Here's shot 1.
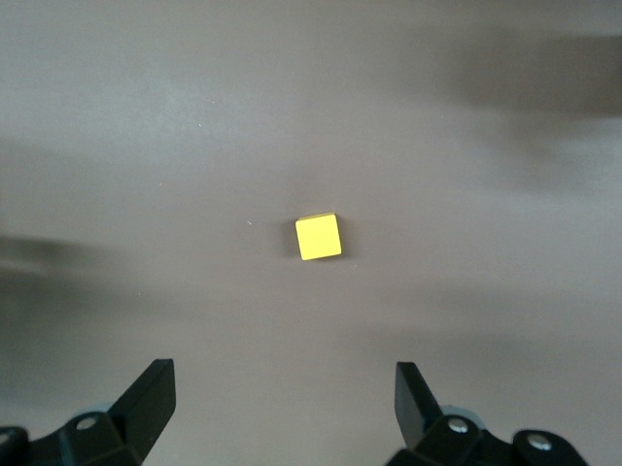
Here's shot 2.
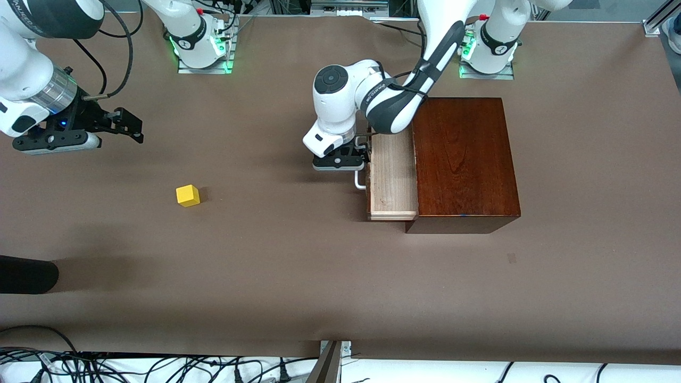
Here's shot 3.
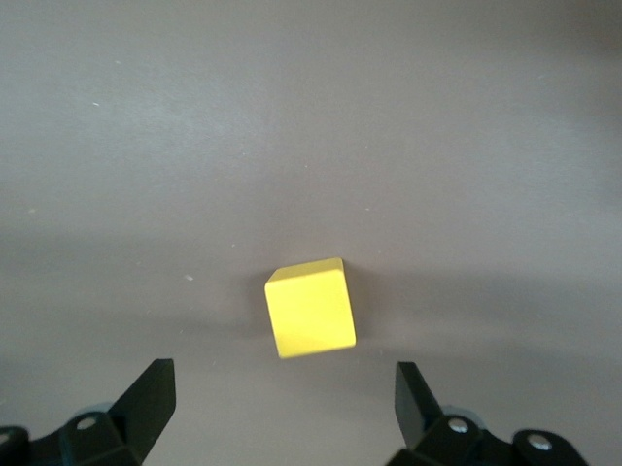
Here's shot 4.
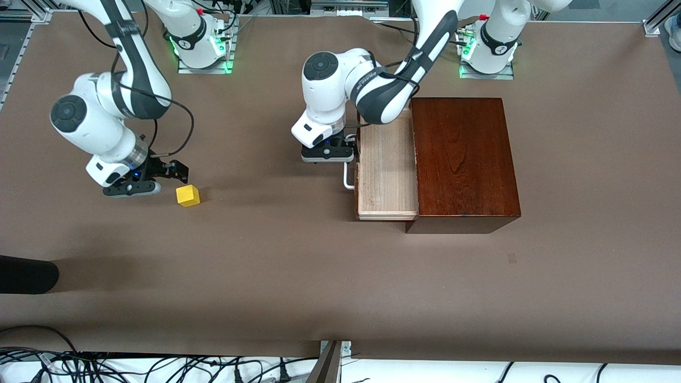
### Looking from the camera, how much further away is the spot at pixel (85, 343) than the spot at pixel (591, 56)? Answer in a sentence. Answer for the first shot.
The spot at pixel (85, 343) sits 7.8 centimeters further back.

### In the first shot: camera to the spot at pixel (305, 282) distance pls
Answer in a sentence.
The spot at pixel (305, 282) sits about 51.7 centimeters away.

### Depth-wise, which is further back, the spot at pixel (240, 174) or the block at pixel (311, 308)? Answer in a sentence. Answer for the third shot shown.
The spot at pixel (240, 174) is further.

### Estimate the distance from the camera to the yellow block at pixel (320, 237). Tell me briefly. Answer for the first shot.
46.0 centimeters.

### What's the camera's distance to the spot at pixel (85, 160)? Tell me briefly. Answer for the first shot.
50.7 centimeters, roughly.

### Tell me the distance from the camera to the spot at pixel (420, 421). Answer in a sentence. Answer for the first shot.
It's roughly 11.5 centimeters from the lens.

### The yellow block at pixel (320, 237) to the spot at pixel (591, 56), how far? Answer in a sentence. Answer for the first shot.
I'd say 40.6 centimeters.

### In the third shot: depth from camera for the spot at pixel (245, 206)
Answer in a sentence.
The camera is 27.5 centimeters from the spot at pixel (245, 206).

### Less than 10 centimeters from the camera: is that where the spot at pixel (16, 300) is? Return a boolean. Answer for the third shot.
False

